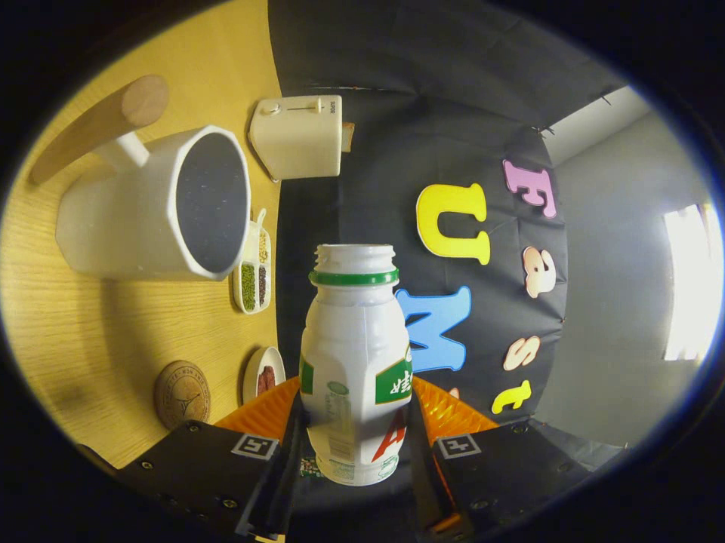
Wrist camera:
In this image, which is closer: the round wooden coaster at (182,394) or the white bottle at (354,354)?
the white bottle
What's the depth to the spot at pixel (335,271)?
approximately 9.7cm
How distant is the round wooden coaster at (182,394) from the cream toaster at (297,136)?
approximately 56.1cm
